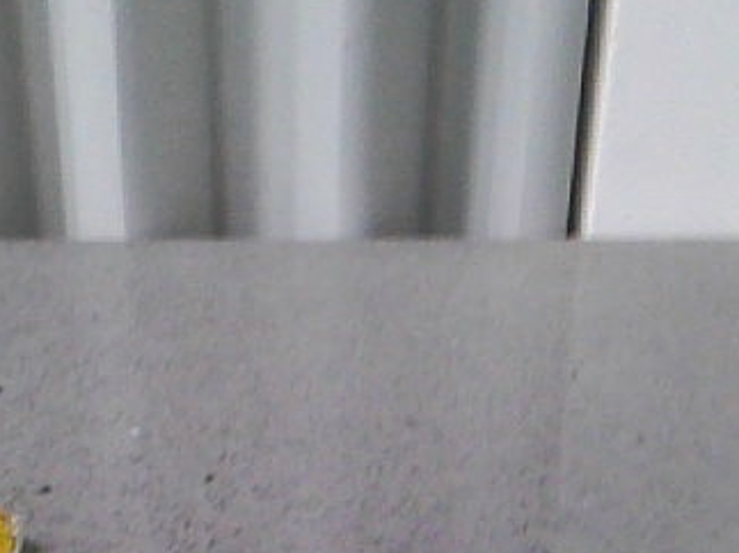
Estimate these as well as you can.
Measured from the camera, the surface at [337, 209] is 67.1 cm away.
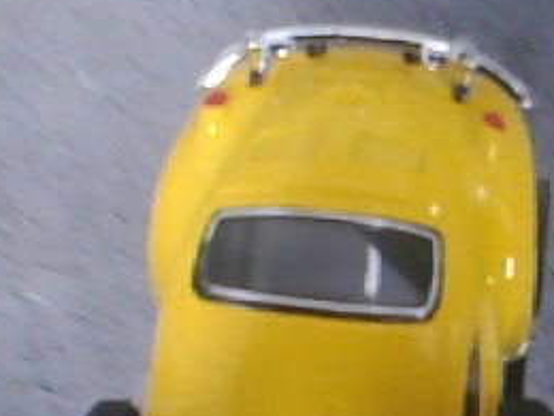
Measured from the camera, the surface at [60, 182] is 28.4 cm away.
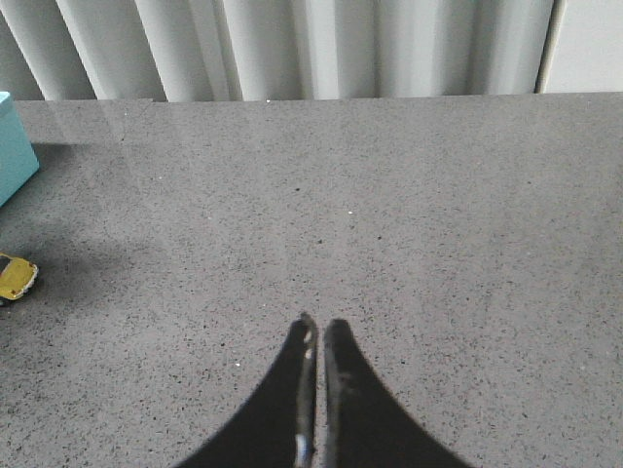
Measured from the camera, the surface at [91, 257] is 49.2 cm away.
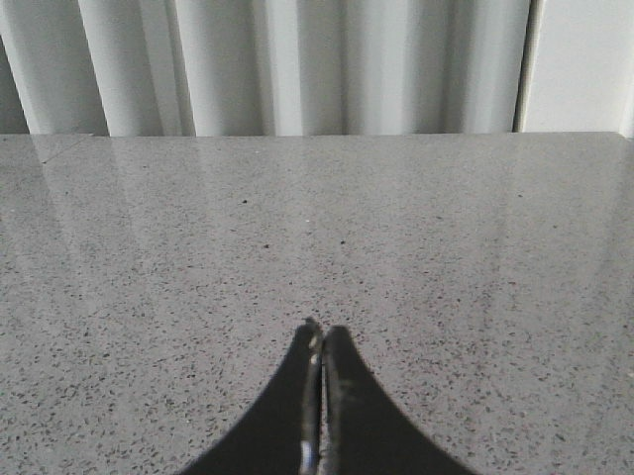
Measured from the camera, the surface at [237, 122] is 64.7 cm away.
